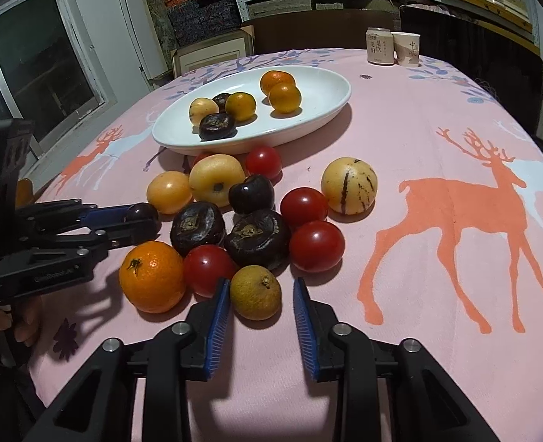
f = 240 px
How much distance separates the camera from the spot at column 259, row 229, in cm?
around 13.8 cm

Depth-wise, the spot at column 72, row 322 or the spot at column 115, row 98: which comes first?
the spot at column 72, row 322

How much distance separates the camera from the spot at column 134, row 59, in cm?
around 111.2 cm

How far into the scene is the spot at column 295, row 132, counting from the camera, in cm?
around 19.7 cm

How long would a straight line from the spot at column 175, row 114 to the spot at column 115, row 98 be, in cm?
around 133.0 cm

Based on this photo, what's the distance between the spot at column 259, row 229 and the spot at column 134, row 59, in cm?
around 171.8 cm

